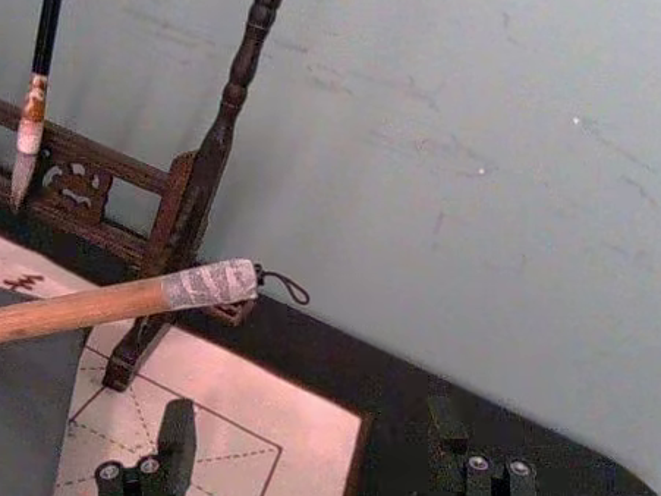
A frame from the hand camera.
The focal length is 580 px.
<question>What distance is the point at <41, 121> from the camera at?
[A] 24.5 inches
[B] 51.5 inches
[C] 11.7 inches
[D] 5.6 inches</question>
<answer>C</answer>
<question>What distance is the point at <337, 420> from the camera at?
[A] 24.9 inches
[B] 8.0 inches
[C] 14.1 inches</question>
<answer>C</answer>
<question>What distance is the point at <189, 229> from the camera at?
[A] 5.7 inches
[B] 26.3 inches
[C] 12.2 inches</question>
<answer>C</answer>
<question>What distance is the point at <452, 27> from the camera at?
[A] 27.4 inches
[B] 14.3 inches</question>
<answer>B</answer>
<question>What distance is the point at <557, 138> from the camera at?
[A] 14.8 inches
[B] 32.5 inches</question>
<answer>A</answer>
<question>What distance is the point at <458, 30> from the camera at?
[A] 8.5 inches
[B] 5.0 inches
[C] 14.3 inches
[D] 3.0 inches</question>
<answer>C</answer>
